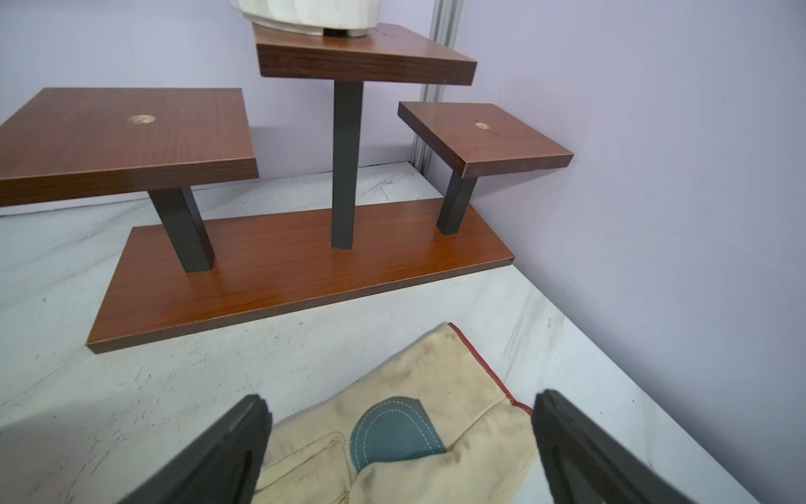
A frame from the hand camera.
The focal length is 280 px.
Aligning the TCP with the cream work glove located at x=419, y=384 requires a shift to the right.
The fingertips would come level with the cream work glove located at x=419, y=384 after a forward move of 124 millimeters.
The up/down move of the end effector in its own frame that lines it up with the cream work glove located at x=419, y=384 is 141 millimeters down.
